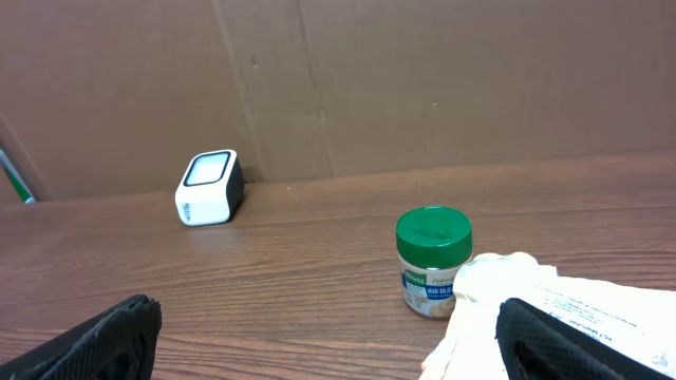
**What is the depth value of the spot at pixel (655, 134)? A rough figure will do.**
about 52 cm

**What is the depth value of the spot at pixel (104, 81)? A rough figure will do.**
about 69 cm

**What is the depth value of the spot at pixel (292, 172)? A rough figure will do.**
about 69 cm

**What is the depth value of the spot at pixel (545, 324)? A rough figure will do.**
about 7 cm

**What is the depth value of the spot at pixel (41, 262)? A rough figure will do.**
about 56 cm

